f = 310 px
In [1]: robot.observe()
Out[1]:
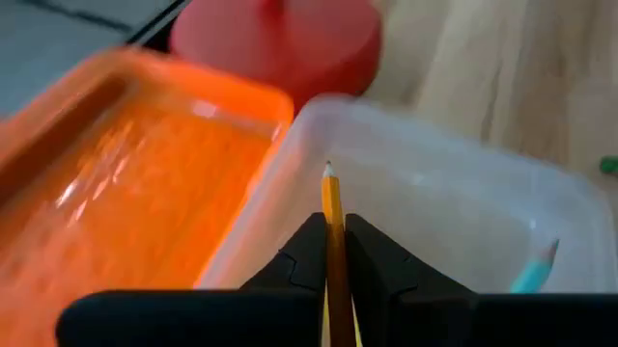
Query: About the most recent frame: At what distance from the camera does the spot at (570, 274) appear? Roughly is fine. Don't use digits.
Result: Six inches.
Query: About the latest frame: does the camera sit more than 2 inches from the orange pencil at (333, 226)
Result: Yes.
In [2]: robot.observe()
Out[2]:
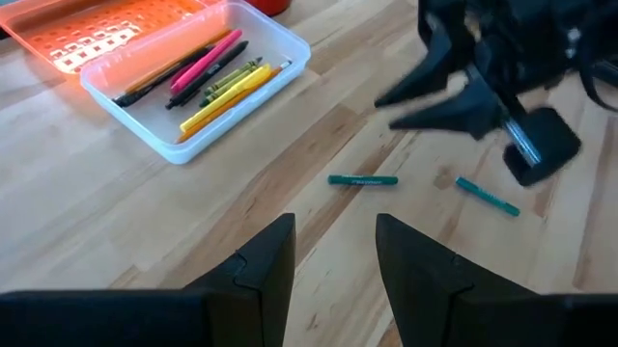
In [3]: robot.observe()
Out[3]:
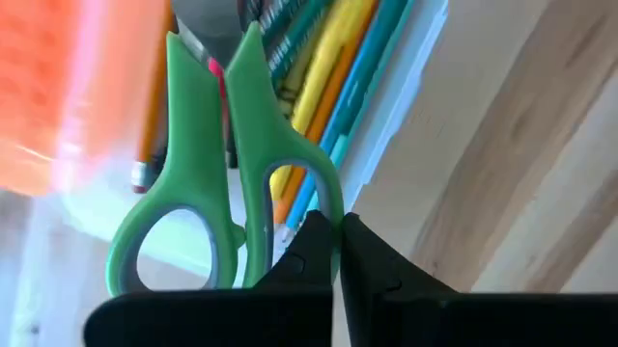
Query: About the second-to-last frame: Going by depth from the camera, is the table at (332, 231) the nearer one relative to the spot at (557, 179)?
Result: Yes.
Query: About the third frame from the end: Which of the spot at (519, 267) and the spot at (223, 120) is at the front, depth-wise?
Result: The spot at (519, 267).
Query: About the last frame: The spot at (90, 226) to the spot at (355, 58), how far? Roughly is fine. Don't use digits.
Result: Seven inches.
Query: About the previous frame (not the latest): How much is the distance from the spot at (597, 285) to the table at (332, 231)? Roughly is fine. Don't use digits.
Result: Eleven inches.
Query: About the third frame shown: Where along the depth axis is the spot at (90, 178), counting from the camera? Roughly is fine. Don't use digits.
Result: Seven inches.
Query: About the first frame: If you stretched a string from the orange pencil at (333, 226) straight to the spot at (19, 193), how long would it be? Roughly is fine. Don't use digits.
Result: Seven inches.
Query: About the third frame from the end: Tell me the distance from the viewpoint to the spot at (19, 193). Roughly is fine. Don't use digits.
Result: Six inches.
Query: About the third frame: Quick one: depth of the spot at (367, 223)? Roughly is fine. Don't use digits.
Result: Seven inches.
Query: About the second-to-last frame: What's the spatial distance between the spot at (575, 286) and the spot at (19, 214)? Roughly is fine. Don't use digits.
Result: Twenty inches.
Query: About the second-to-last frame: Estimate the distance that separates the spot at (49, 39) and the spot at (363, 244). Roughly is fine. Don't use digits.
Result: Sixteen inches.
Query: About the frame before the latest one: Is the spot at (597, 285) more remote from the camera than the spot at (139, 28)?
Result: No.
